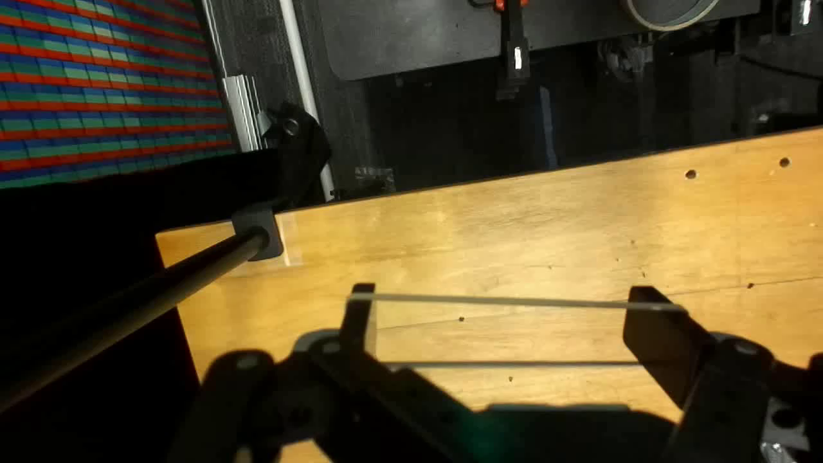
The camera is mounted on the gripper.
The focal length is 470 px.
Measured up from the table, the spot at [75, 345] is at 263 millimetres.
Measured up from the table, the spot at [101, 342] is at 246 millimetres.
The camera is 476 millimetres above the table.
